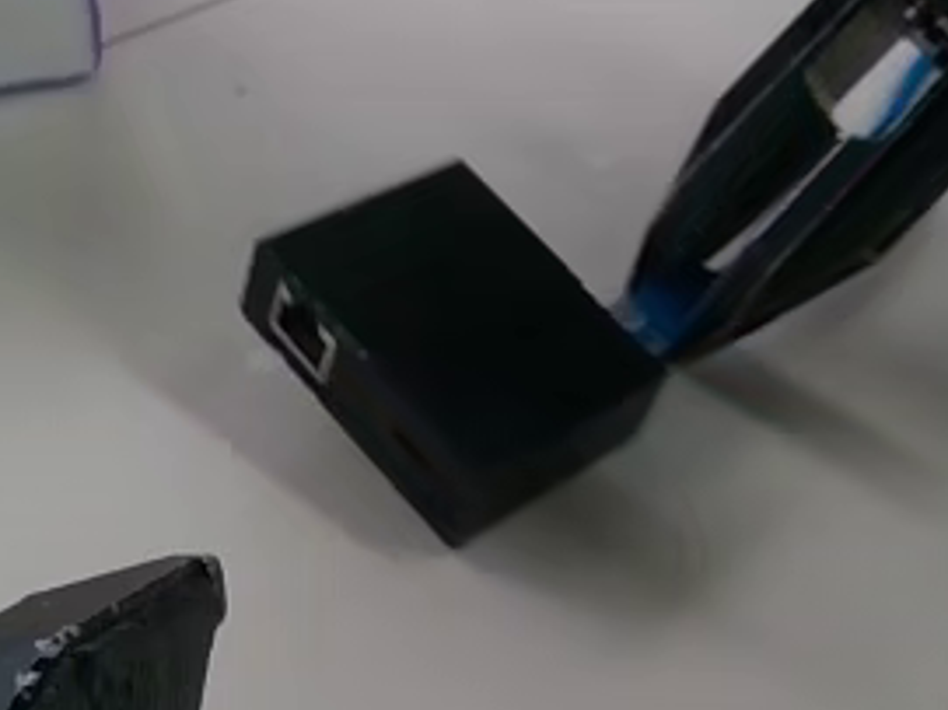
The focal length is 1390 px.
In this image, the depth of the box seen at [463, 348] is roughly 22.9 centimetres.
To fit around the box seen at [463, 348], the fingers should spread 6.2 centimetres.
